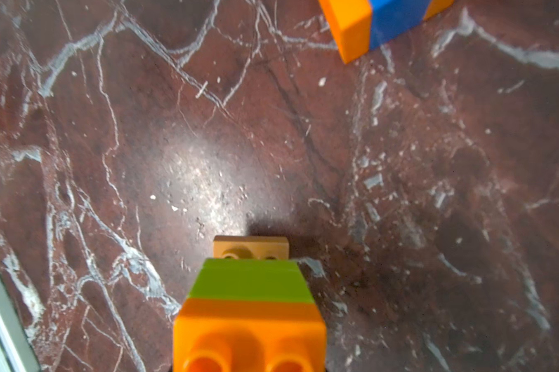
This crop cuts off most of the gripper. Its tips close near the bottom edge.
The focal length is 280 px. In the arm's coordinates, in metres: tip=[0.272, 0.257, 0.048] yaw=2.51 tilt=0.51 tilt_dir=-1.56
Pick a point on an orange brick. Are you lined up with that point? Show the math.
Orange brick: at (250, 349)
Going straight down, the gripper lands at: (274, 303)
Gap right in the image ≈ 0.013 m (as if seen from straight overhead; perspective puts the point's pixel left of the landing spot)
Gap up in the image ≈ 0.023 m (as if seen from straight overhead; perspective puts the point's pixel below the landing spot)
Image right, in the arm's axes = (cos(yaw), sin(yaw)) = (cos(2.51), sin(2.51)) = (-0.807, 0.590)
Image up, in the arm's axes = (-sin(yaw), cos(yaw)) = (-0.590, -0.807)
Move = gap right · image right + gap up · image up = 0.013 · (-0.807, 0.590) + 0.023 · (-0.590, -0.807) = (-0.024, -0.011) m
Target = tip + move = (0.272, 0.257) + (-0.024, -0.011) = (0.248, 0.246) m
Length of the move = √((-0.024)² + (-0.011)²) = 0.026 m
Lined up (within 0.02 m)? 0.026 ≥ 0.02, so no
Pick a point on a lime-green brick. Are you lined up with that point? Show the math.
Lime-green brick: at (245, 272)
Going straight down, the gripper lands at: (274, 303)
Gap right in the image ≈ 0.003 m
Gap up in the image ≈ 0.030 m
Image right, in the arm's axes = (cos(yaw), sin(yaw)) = (cos(2.51), sin(2.51)) = (-0.807, 0.590)
Image up, in the arm's axes = (-sin(yaw), cos(yaw)) = (-0.590, -0.807)
Move = gap right · image right + gap up · image up = 0.003 · (-0.807, 0.590) + 0.030 · (-0.590, -0.807) = (-0.020, -0.022) m
Target = tip + move = (0.272, 0.257) + (-0.020, -0.022) = (0.252, 0.235) m
Length of the move = √((-0.020)² + (-0.022)²) = 0.030 m
Lined up (within 0.02 m)? 0.030 ≥ 0.02, so no
